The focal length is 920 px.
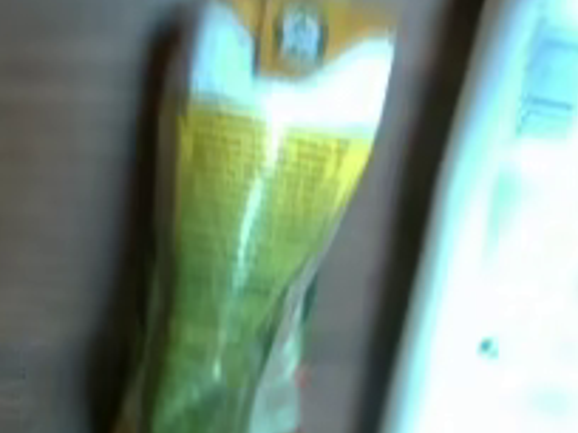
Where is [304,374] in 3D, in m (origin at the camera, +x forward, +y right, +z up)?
(0.237, 0.003, -0.039)

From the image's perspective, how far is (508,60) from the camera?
0.203 metres

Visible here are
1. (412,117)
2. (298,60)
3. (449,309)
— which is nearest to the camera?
(298,60)

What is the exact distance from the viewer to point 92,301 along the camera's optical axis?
0.225 metres

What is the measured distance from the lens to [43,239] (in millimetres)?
220

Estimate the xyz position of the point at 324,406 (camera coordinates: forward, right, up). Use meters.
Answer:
(0.242, 0.008, -0.047)

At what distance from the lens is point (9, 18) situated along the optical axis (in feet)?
0.691

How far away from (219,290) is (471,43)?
103 millimetres

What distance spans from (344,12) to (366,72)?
1.2 cm

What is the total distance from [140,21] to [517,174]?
92 millimetres

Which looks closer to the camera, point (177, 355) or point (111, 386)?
point (177, 355)

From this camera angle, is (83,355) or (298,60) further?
(83,355)

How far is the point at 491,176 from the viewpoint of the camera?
20.6 cm

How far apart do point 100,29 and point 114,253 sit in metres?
0.055

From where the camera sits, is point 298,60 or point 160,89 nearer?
point 298,60

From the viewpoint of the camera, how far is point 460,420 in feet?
0.712

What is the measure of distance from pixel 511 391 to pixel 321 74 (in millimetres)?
87

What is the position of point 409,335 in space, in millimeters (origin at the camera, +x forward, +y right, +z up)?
(223, 27, -27)

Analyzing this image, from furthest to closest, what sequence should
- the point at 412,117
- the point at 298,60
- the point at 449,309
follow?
1. the point at 412,117
2. the point at 449,309
3. the point at 298,60

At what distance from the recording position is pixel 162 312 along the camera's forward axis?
185mm

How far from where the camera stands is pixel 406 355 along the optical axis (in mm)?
222

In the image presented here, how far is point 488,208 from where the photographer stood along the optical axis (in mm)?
206

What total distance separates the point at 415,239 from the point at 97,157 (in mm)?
82
